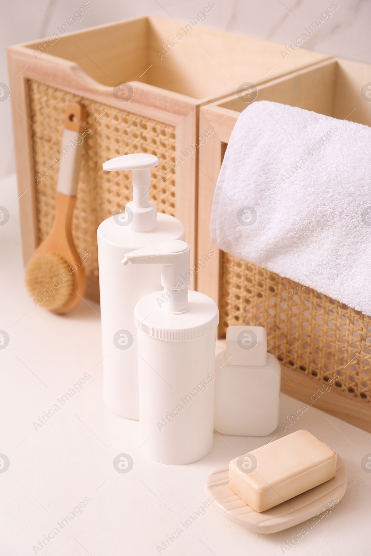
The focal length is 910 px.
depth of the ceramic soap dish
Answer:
25.7 in
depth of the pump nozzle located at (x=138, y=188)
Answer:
27.8 in
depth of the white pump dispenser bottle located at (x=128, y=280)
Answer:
27.9 in
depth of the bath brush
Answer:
34.2 in
